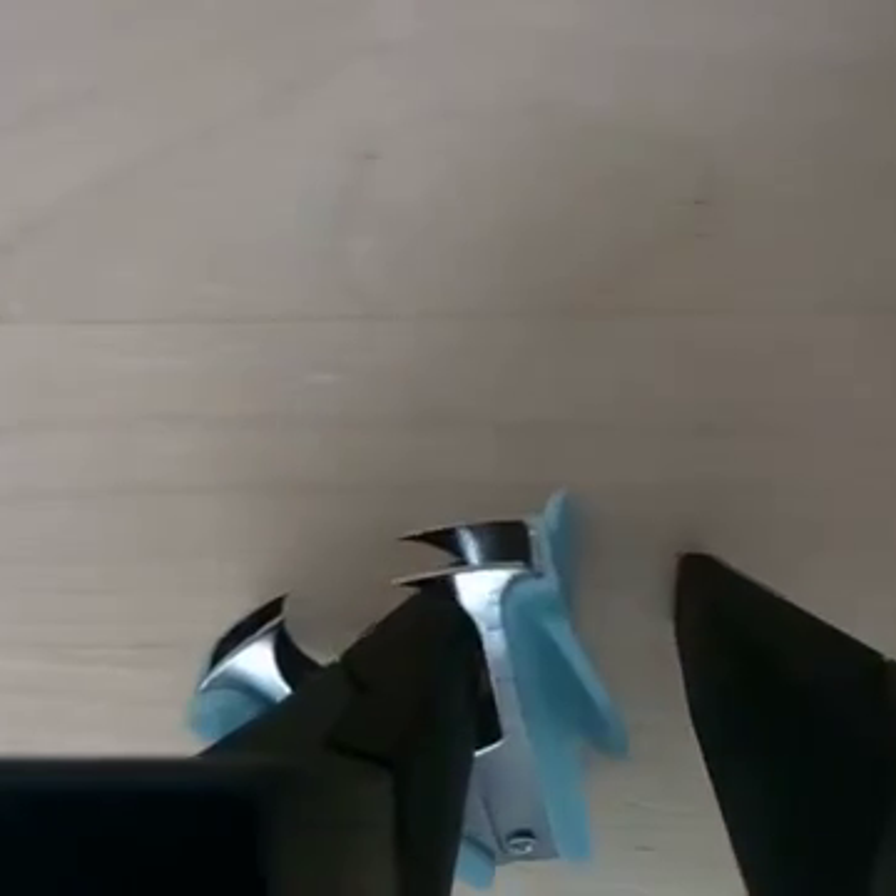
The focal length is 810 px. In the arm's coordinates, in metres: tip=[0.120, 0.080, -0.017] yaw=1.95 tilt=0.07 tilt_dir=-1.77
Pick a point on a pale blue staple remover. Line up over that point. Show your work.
Pale blue staple remover: at (533, 685)
Spot straight below the gripper: (575, 592)
Gap right in the picture ~ -0.005 m
Gap up in the picture ~ -0.011 m
Picture right, in the arm's axes = (cos(yaw), sin(yaw)) = (cos(1.95), sin(1.95)) = (-0.370, 0.929)
Picture up, in the arm's axes = (-sin(yaw), cos(yaw)) = (-0.929, -0.370)
Move = gap right * picture right + gap up * picture up = -0.005 * (-0.370, 0.929) + (-0.011) * (-0.929, -0.370) = (0.012, -0.001) m
Goal = tip + move = (0.120, 0.080) + (0.012, -0.001) = (0.132, 0.079) m
Length of the move = sqrt(0.012**2 + (-0.001)**2) = 0.012 m
Lined up already (within 0.02 m)? 0.012 < 0.02, so yes
